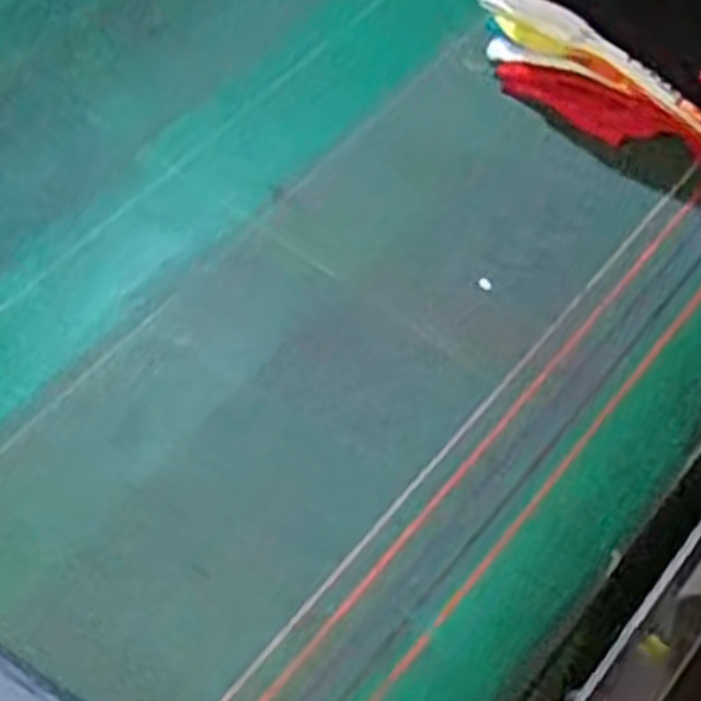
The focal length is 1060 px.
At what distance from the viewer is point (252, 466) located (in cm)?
66.7

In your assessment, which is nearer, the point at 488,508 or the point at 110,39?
the point at 488,508

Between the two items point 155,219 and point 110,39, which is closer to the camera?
point 155,219

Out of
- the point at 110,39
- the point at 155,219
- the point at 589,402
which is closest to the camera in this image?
the point at 589,402

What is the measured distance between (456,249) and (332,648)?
302mm

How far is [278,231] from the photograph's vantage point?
0.759 metres

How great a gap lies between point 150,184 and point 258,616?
1.120ft

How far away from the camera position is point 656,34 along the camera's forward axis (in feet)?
2.439

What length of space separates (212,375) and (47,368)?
107mm

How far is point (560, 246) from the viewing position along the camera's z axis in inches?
30.16

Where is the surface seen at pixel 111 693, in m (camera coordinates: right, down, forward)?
(-0.132, 0.190, 0.571)

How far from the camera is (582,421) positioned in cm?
67.1

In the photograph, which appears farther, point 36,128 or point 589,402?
point 36,128

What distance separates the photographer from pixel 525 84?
2.716ft

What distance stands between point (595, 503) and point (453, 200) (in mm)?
252

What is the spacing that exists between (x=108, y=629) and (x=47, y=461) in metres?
0.118

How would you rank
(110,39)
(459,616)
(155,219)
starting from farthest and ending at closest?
(110,39), (155,219), (459,616)

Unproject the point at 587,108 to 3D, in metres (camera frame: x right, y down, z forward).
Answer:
(0.175, -0.177, 0.805)

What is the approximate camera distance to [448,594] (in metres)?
0.609

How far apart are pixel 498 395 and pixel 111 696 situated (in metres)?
0.298

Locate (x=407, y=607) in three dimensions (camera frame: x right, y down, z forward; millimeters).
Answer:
(33, 150, 608)

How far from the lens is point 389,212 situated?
2.525ft

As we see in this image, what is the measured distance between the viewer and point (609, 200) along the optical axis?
79.2cm
